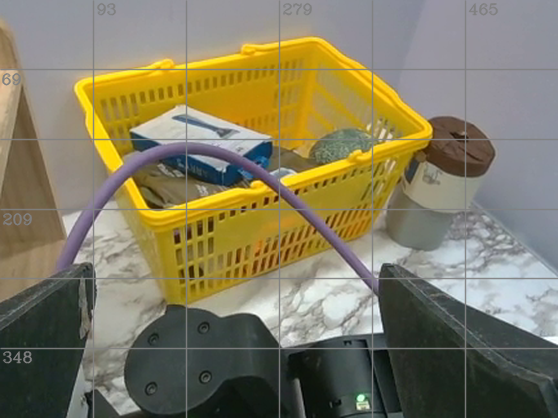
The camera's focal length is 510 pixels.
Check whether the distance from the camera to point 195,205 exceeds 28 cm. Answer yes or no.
yes
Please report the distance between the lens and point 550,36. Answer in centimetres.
83.4 cm
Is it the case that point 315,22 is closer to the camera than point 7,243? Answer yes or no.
no
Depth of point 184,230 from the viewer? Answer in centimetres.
61.7 cm
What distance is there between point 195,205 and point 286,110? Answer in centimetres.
45.2 cm
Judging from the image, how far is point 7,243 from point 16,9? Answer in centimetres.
31.6 cm
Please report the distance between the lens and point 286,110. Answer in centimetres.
97.8 cm
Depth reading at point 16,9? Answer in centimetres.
63.9 cm
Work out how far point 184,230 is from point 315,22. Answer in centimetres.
50.8 cm
